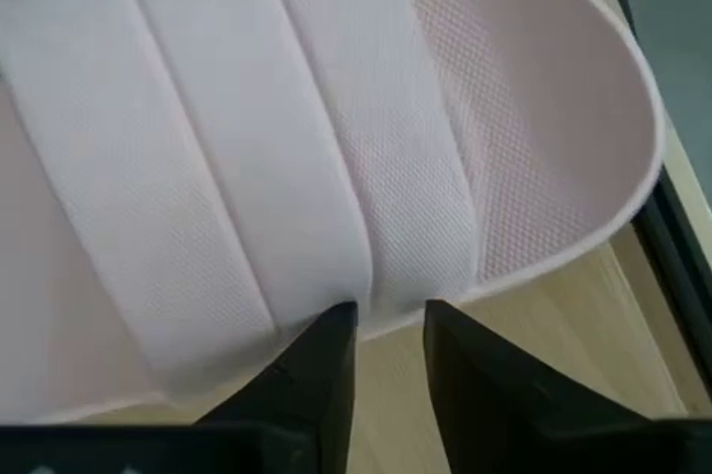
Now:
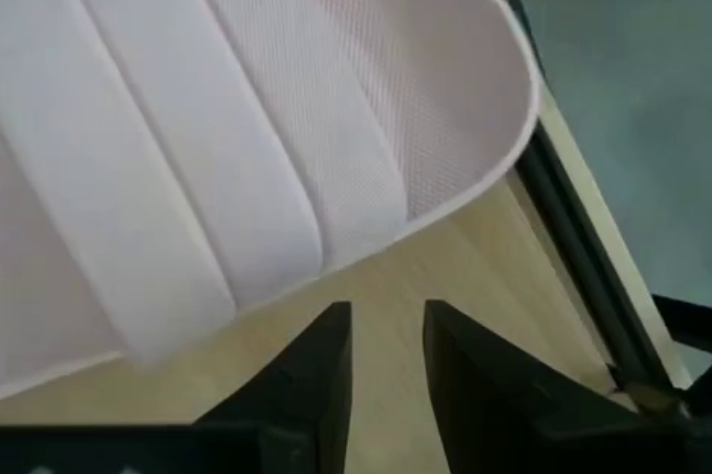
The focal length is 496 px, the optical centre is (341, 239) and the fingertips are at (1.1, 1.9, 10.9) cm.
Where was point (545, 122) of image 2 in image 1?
[670, 169]
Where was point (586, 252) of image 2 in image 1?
[707, 316]
